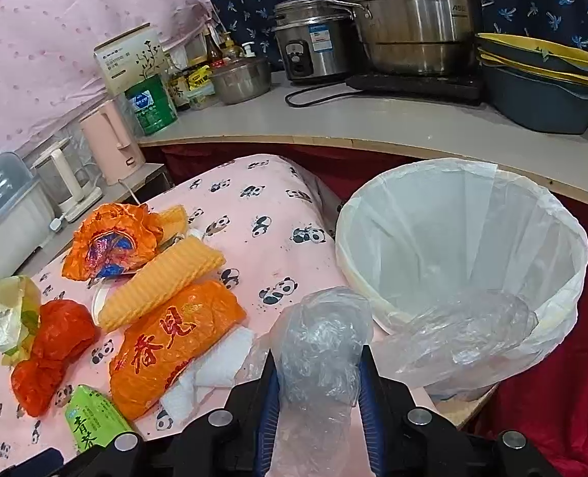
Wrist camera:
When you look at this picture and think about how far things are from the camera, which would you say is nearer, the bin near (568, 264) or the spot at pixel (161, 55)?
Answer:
bin near (568, 264)
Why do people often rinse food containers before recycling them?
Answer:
Rinsing removes leftover food that could contaminate other recyclables.
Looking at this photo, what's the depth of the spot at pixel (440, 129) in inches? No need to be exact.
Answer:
16
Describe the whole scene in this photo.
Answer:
A black gripper holds a crumpled clear plastic bag near a round bin with a white liner. Beside it, a pink cloth with a panda pattern is scattered with colourful wrappers and other packaging. Behind them is a counter with pots, a cooker and various kitchen items.
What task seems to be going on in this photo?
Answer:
Clearing rubbish into a bin
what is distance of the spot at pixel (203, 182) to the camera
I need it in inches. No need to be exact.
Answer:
21
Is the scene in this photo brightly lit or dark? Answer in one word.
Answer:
Bright
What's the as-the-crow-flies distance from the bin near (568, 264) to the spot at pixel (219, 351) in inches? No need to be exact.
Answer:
13
